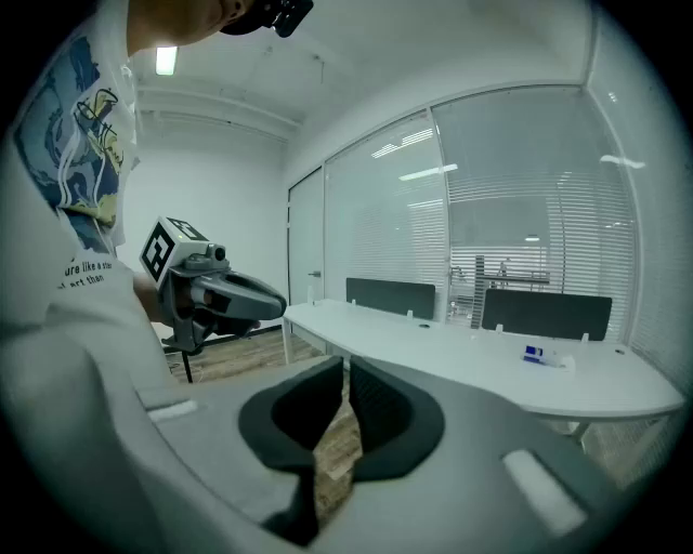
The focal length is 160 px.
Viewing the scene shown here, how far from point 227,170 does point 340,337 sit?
2.84 metres

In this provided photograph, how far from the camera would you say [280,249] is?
8.577 feet

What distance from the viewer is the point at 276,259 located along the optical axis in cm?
255.8

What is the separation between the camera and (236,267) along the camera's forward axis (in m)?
2.12

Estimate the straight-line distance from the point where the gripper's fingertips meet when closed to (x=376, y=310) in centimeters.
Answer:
126.4

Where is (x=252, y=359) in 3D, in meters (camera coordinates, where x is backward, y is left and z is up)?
(-1.730, 1.165, -1.044)

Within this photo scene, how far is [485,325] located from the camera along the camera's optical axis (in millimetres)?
759

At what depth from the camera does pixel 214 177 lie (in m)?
1.78

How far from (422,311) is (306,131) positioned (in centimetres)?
295.8

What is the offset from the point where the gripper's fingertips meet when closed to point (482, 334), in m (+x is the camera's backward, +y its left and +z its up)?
(-0.623, -0.773, -0.279)

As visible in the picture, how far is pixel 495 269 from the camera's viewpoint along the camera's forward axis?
0.75 m

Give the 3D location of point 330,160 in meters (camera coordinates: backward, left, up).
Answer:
(-1.686, 0.186, 1.370)

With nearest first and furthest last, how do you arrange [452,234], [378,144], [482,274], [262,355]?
[482,274], [452,234], [378,144], [262,355]

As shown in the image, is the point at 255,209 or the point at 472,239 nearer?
the point at 472,239

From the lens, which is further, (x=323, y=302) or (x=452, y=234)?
(x=323, y=302)

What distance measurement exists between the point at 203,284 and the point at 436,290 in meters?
1.15

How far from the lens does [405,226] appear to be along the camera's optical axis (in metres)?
1.14

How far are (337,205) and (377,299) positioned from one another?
105.7 cm

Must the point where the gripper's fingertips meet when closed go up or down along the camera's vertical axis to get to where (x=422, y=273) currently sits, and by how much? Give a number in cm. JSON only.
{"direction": "up", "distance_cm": 7.3}

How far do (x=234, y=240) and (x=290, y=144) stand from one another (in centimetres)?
199.7

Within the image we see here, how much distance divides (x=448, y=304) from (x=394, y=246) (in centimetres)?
57.5

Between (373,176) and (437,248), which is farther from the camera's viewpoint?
(373,176)

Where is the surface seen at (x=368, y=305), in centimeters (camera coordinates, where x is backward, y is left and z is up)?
(-137.6, -19.1, -25.5)

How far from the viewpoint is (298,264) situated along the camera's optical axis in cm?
229.9

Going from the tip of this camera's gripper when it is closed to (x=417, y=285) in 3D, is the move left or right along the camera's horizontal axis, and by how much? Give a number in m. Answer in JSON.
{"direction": "right", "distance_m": 0.496}

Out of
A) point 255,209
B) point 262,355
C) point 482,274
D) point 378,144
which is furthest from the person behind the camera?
point 255,209

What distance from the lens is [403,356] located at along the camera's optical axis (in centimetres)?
64.5
